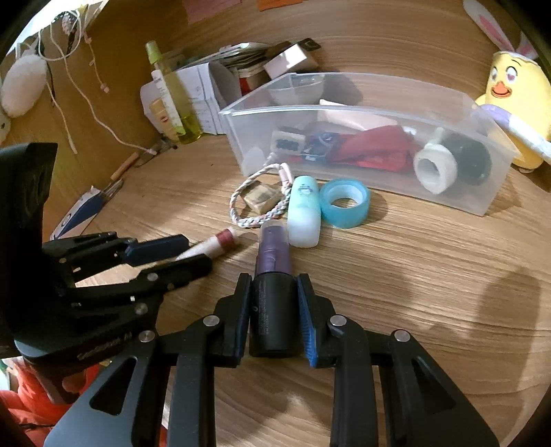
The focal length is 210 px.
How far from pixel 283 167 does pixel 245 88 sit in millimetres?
219

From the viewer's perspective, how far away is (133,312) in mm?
80

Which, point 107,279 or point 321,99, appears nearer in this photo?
point 107,279

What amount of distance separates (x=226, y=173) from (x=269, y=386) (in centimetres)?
22.0

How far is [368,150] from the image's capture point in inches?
5.60

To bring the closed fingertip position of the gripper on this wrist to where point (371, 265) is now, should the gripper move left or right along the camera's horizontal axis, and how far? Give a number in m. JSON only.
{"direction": "right", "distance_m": 0.064}

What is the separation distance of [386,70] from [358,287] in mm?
364

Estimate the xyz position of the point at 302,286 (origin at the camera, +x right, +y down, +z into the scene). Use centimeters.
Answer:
(1.5, 2.9, 10.3)

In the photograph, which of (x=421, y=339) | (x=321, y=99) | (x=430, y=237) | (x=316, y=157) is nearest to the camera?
(x=421, y=339)

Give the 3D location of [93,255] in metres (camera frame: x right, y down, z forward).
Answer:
(-0.127, 0.020, 0.111)

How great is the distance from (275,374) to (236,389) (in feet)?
0.083

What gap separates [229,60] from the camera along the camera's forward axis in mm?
241

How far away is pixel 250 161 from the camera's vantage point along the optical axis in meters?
0.211

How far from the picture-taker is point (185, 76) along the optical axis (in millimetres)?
264

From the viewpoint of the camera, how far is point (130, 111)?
0.339m

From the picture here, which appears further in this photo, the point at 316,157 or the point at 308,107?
the point at 316,157

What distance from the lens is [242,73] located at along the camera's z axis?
27.8cm

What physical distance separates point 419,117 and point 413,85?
0.153 metres

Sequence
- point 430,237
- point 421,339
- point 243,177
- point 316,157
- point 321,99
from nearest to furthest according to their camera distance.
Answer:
point 421,339 < point 430,237 < point 316,157 < point 243,177 < point 321,99

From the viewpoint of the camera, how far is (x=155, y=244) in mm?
142

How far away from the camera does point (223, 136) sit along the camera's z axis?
0.329 m

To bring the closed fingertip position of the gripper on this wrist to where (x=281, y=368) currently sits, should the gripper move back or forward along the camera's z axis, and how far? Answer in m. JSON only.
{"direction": "back", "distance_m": 0.029}

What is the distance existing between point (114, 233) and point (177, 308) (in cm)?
8.4

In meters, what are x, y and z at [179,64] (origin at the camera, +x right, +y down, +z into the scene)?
(-0.208, -0.372, 0.340)

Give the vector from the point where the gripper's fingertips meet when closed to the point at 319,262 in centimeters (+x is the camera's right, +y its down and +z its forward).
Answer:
(3.1, -1.3, 1.0)

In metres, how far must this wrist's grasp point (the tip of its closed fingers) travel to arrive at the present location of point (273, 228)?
0.039

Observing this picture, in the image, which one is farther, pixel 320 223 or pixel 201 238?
pixel 201 238
